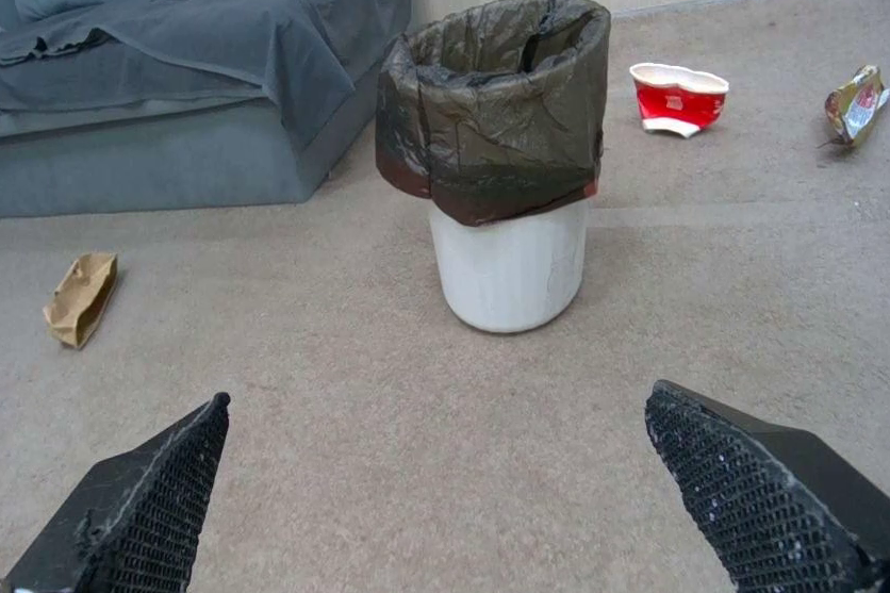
**Question:** which is nearer, the brown paper bag at [81, 298] or the shiny wrapper at [855, 103]
**Answer:** the shiny wrapper

**Question:** What is the depth value of the white trash bin at [510, 269]?
**Answer:** around 66.1 cm

**Question:** Sanity check: how long is the brown paper bag at [81, 298] really?
**Answer:** around 19.1 cm

